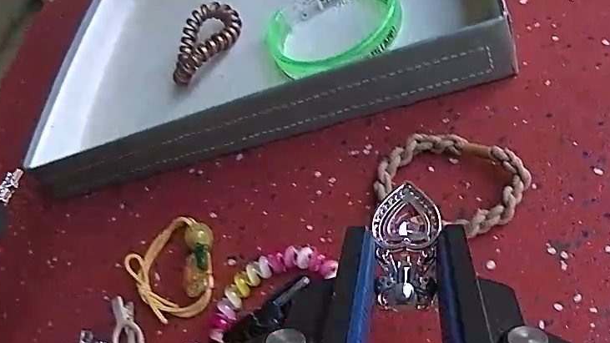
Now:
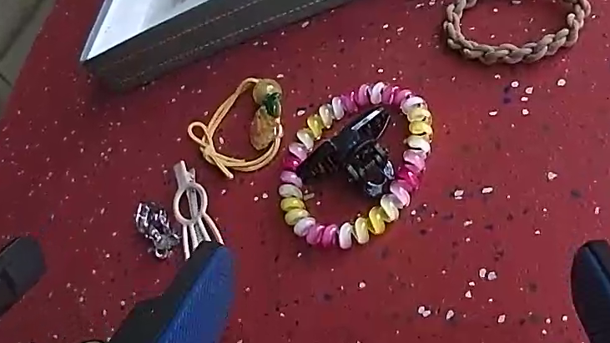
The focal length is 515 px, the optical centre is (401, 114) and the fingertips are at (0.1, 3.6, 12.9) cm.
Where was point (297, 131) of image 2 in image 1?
[225, 286]
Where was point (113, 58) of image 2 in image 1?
[53, 170]
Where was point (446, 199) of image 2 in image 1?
out of view
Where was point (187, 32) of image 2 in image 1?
[122, 156]
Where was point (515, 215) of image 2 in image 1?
out of view
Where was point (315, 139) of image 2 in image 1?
[242, 299]
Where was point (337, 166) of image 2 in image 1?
[261, 336]
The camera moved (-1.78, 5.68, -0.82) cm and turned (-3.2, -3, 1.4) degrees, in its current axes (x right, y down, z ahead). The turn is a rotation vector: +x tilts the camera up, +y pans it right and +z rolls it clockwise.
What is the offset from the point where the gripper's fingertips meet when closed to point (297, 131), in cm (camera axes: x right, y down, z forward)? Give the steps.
In image 1: (225, 286)
Lens distortion: too large to triangulate
Estimated depth: about 22.6 cm
Right of the camera = (x - centre x) * depth / focal length = (297 - 401) * 22.6 / 515 = -4.6 cm
Down from the camera = (y - centre y) * depth / focal length = (131 - 114) * 22.6 / 515 = 0.7 cm
From the fingertips = (right, down, depth) - fingertips = (-4.6, 0.7, 22.6) - (0.1, 3.6, 12.9) = (-4.7, -2.9, 9.7) cm
Would the fingertips close on that exact spot? no
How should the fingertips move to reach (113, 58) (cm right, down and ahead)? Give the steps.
In image 1: (53, 170)
Lens distortion: too large to triangulate
Estimated depth: about 27.1 cm
Right of the camera: about -17.2 cm
Down from the camera: about -3.3 cm
From the fingertips = (right, down, depth) - fingertips = (-17.2, -3.3, 27.1) - (0.1, 3.6, 12.9) = (-17.3, -6.9, 14.2) cm
Would the fingertips close on that exact spot? no
